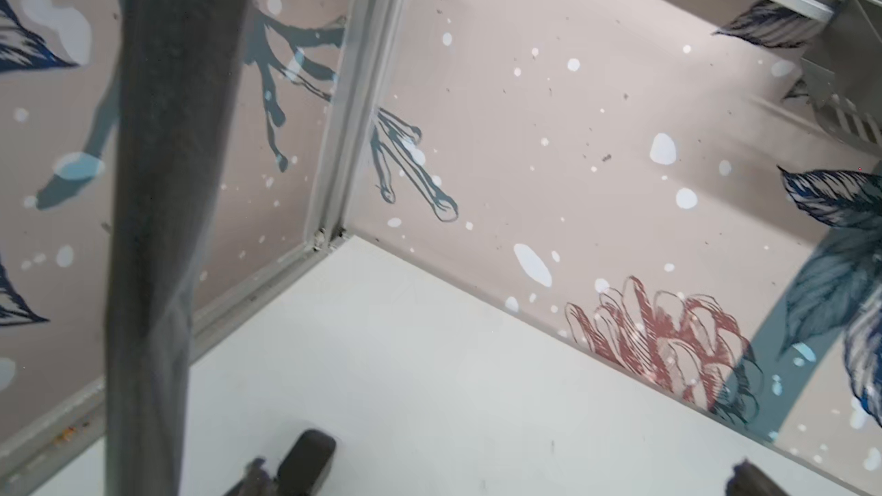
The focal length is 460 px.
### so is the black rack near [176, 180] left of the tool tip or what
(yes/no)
yes

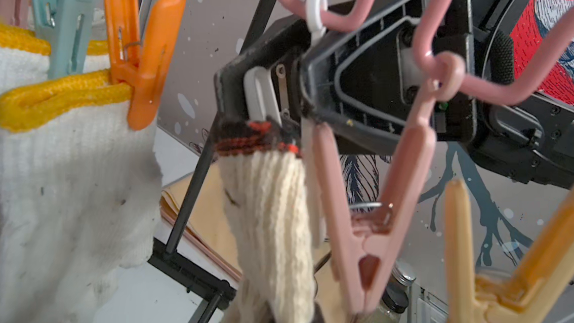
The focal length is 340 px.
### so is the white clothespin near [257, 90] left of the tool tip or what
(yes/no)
yes

